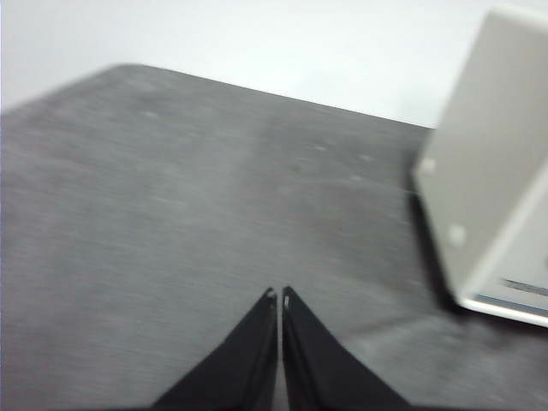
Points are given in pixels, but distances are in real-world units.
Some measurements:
Between pixel x=134, y=384 and pixel x=260, y=241, the distance is 15.1 cm.
Between pixel x=69, y=353 and pixel x=345, y=190, the one that lies farther from the camera is pixel x=345, y=190.
The z-distance from the camera to pixel x=134, y=384 is 20.9 cm.
The estimated distance from pixel x=378, y=224 to pixel x=306, y=102 is 35.8 cm.
The real-world distance between pixel x=345, y=190 and pixel x=69, y=353 is approximately 30.6 cm.
The camera is separated from pixel x=63, y=386 by 20.1 cm.
The distance from the camera to pixel x=378, y=224 is 38.9 cm.
